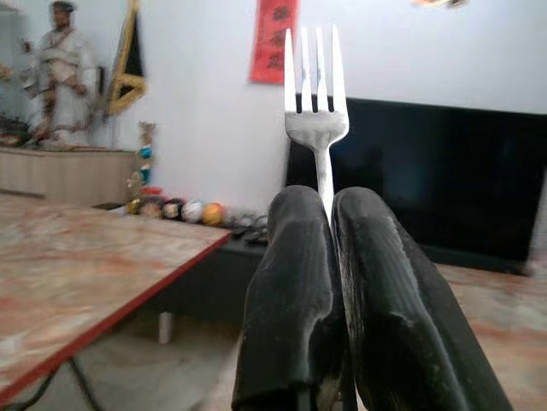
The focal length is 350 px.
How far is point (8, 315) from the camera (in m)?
0.463
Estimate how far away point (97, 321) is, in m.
0.468
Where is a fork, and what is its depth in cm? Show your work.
Pixel: (316, 130)
Edge pixels: (285, 128), (348, 121)
Apparent size = √((348 - 285)² + (128 - 121)²) = 63 px
Real size ≈ 2.3 cm
Depth = focal length × real size / apparent size = 350 × 2.3 / 63 = 12.8 cm
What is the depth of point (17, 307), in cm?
48.4
